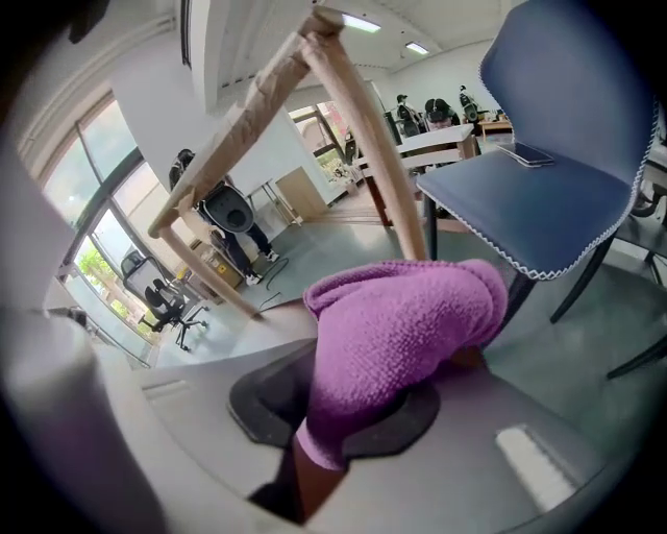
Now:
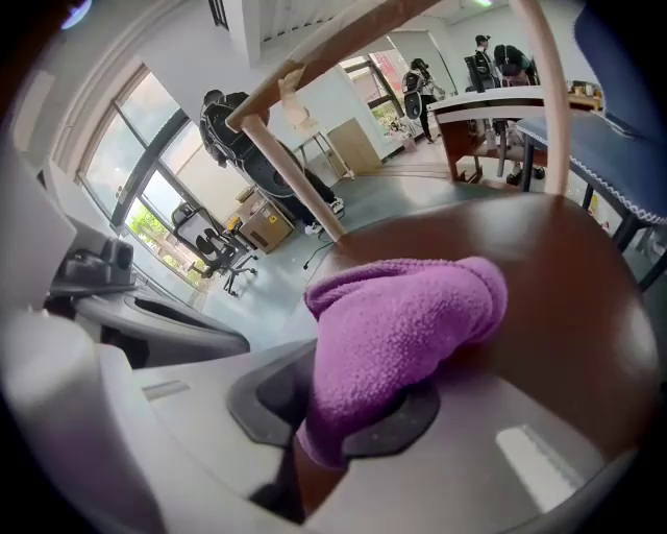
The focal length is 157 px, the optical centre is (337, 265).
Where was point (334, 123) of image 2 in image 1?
[282, 172]
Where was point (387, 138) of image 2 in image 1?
[331, 184]
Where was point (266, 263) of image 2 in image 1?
[217, 314]
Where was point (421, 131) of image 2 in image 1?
[361, 177]
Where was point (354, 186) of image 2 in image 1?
[301, 233]
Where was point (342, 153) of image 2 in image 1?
[290, 200]
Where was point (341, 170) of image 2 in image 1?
[289, 217]
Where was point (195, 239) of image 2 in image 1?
[144, 290]
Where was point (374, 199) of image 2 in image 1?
[317, 247]
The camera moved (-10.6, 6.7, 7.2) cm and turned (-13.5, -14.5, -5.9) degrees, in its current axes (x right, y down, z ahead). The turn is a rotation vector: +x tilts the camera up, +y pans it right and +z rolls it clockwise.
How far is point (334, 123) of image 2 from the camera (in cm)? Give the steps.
Match in image 1: (282, 172)
Lens distortion: too large to triangulate
Depth ~ 193.5 cm
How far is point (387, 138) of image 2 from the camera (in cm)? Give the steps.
Match in image 1: (331, 184)
Lens distortion: too large to triangulate
Depth ~ 227.2 cm
